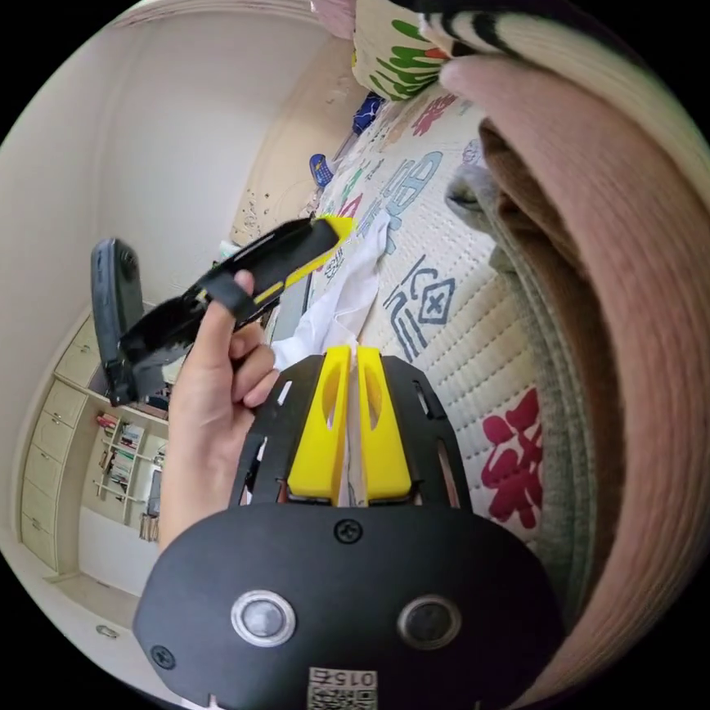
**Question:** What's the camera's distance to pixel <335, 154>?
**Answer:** I'd say 2047 mm.

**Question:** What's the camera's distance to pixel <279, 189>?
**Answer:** I'd say 2380 mm.

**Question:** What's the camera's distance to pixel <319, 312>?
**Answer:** I'd say 498 mm.

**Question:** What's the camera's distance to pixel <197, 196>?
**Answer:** I'd say 2325 mm.

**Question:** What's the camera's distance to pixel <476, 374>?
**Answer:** I'd say 153 mm.

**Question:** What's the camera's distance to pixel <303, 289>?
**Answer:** I'd say 855 mm.

